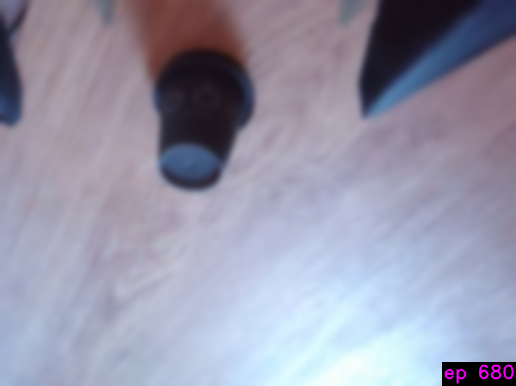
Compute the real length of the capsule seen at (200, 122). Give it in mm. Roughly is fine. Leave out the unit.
48
